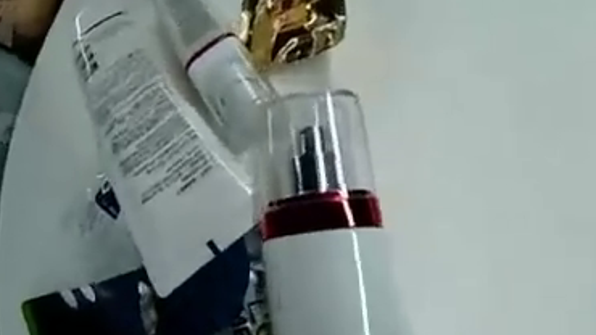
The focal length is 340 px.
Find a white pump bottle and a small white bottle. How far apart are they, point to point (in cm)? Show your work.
White pump bottle: pixel (329, 306), depth ≈ 8.8 cm
Small white bottle: pixel (205, 49), depth ≈ 12.3 cm
Difference across the image ≈ 10.9 cm
Depth difference = 12.3 - 8.8 = 3.5 cm
Total distance = √(difference across the image² + depth difference²) = √(10.9² + 3.5²) = 11.4 cm
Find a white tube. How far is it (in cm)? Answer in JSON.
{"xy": [144, 137], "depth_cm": 12.1}
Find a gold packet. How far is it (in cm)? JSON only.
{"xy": [293, 4], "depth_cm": 14.2}
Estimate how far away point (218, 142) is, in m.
0.13
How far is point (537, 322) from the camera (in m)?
0.12
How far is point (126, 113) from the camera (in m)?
0.12
